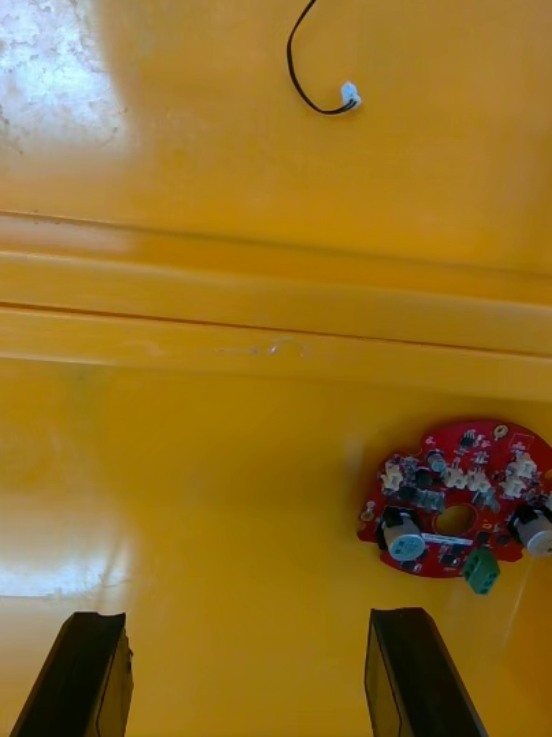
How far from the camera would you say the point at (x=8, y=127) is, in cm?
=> About 18.8 centimetres.
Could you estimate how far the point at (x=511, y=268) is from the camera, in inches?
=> It's roughly 8.9 inches from the lens.
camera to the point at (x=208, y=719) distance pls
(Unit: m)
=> The point at (x=208, y=719) sits about 0.286 metres away.
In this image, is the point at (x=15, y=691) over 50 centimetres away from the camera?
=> No.
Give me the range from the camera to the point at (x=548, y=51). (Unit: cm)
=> Estimated at 20.2 centimetres.
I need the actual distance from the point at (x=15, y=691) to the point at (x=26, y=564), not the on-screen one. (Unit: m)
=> Best guess: 0.081 metres.
